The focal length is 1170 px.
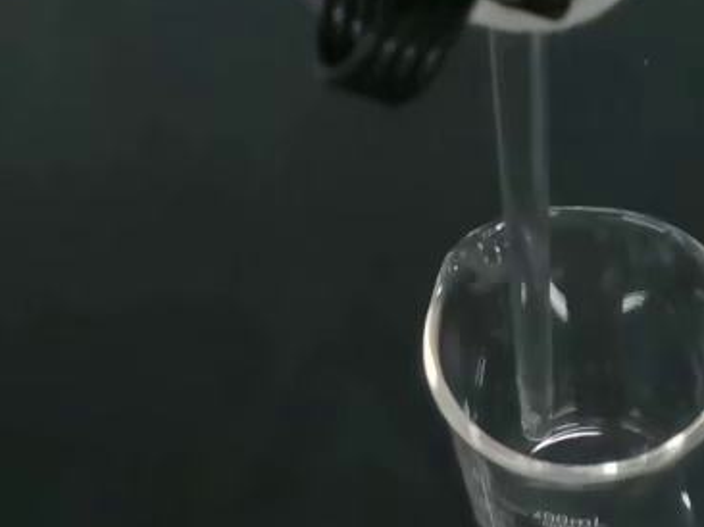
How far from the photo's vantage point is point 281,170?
435 mm

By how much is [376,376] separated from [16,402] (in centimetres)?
12.4

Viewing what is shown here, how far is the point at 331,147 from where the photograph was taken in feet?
1.432

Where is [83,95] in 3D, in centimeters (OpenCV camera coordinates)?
(-11.0, -6.9, 48.2)

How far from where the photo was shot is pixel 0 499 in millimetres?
376

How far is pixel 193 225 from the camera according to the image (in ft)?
1.403

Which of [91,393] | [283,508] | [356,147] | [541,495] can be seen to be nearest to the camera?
[541,495]

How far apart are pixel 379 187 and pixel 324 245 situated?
0.031 metres

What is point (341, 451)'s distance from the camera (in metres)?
0.361

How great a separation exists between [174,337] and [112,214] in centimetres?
6.6

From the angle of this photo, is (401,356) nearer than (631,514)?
No

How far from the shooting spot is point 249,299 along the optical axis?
0.403 m

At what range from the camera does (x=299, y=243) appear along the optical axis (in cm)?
41.3

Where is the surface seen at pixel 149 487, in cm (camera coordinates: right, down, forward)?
(-6.3, 7.0, 36.7)

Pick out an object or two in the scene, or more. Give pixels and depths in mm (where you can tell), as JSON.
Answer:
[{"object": "beaker", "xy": [589, 433]}, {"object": "rod", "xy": [528, 243], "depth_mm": 281}]

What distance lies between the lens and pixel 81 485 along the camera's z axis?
373mm

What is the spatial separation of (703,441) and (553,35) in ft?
0.799

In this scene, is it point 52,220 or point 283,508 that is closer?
point 283,508
